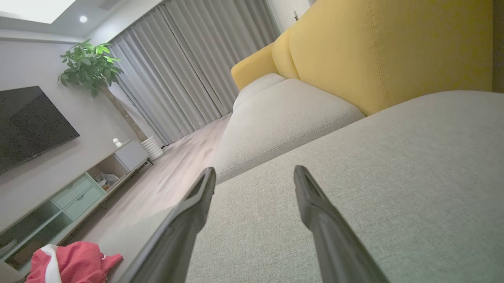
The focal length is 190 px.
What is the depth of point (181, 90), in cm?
351.4
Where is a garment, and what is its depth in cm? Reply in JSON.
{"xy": [70, 261], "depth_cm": 32.9}
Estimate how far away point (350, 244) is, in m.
0.06
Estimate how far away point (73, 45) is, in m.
2.87
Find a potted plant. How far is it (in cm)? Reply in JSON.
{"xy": [90, 65], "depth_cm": 248.9}
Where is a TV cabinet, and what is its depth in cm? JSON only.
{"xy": [79, 189], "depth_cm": 186.8}
